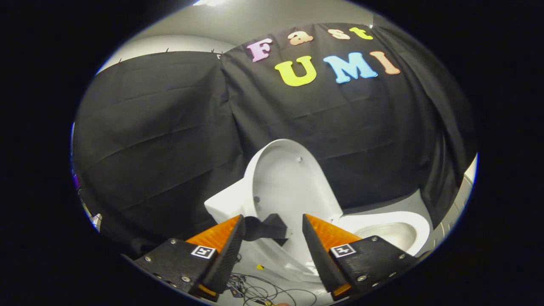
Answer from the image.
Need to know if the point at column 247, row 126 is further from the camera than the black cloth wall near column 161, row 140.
yes
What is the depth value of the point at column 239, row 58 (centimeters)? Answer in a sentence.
From the lens, the point at column 239, row 58 is about 94.9 centimeters away.
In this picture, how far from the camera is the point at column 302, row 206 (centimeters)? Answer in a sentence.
The point at column 302, row 206 lies at roughly 35.8 centimeters from the camera.
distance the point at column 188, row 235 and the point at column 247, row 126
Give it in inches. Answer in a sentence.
The 3D distance between the point at column 188, row 235 and the point at column 247, row 126 comes to 40.8 inches.
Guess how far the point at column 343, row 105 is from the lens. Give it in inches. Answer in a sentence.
The estimated depth of the point at column 343, row 105 from the camera is 32.9 inches.
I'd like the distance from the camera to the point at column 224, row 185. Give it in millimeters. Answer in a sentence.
The point at column 224, row 185 lies at roughly 947 millimeters from the camera.
